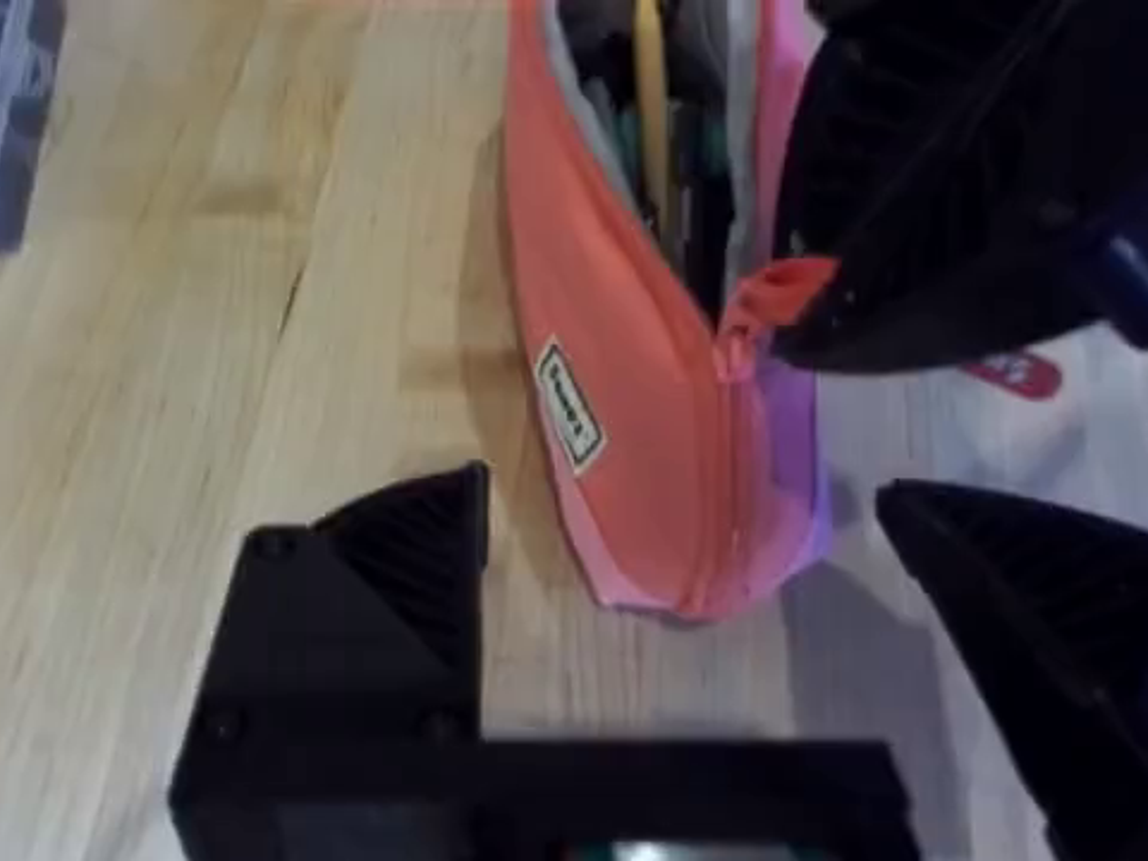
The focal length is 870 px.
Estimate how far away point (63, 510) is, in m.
0.29
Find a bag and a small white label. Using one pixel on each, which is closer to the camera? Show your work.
Bag: at (654, 359), depth ≈ 20.7 cm
Small white label: at (568, 405), depth ≈ 25.2 cm
Compare the depths: 20.7 < 25.2
Answer: bag
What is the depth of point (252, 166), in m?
0.34
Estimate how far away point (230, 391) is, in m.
0.30
